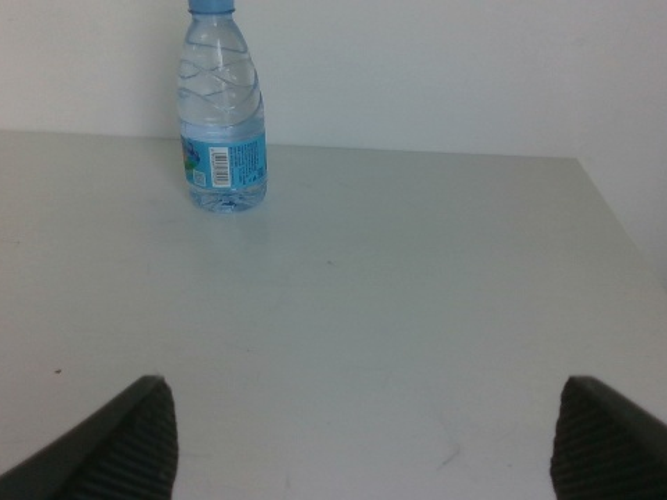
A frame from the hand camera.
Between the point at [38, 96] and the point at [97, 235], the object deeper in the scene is the point at [38, 96].
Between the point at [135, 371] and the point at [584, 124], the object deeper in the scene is the point at [584, 124].
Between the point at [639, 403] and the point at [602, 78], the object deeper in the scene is the point at [602, 78].
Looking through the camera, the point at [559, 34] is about 58 centimetres away.
